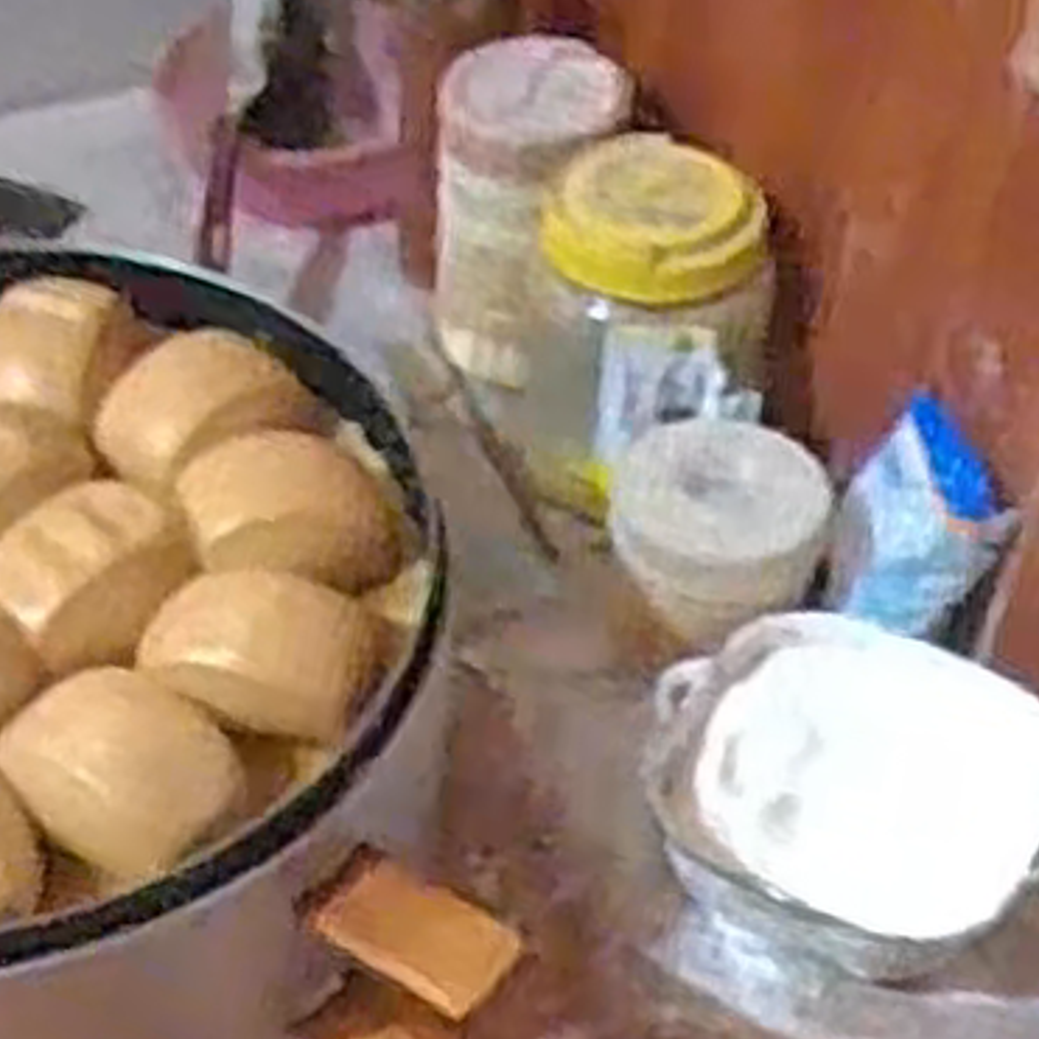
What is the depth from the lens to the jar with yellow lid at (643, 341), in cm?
106.8
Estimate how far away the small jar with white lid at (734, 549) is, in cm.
103.5
